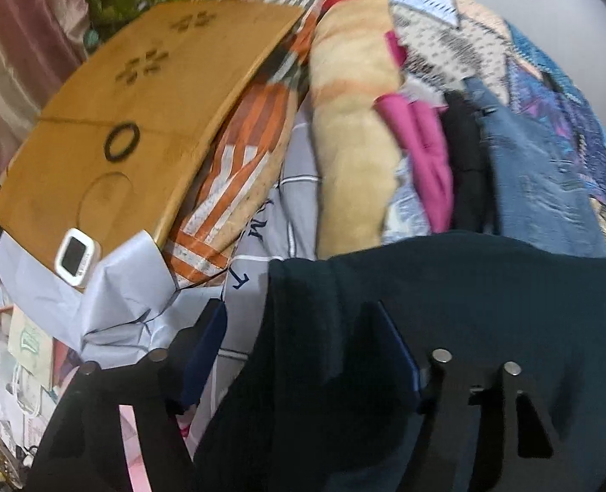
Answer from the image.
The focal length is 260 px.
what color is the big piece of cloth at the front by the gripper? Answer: it's a dark teal, almost black.
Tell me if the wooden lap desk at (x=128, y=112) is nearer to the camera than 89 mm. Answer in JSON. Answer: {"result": false}
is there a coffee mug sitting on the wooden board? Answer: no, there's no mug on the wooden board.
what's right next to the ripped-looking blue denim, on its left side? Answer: a black piece of folded fabric is right next to the denim on its left.
